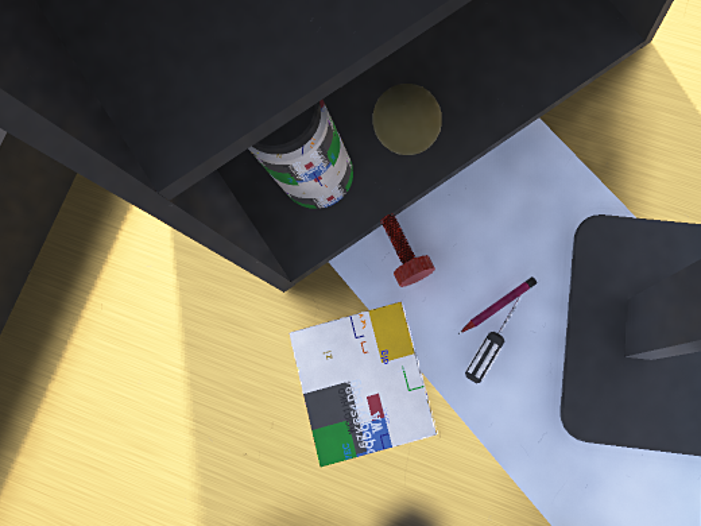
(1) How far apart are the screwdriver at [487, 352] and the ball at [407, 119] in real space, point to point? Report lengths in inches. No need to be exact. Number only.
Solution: 9
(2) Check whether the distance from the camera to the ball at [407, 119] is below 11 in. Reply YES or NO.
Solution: NO
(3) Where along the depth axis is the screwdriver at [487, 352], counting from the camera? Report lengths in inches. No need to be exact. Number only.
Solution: 22
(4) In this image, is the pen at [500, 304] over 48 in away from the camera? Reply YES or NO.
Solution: NO
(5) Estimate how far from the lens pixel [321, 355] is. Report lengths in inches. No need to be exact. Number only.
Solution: 23
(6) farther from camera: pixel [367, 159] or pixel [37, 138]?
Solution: pixel [367, 159]
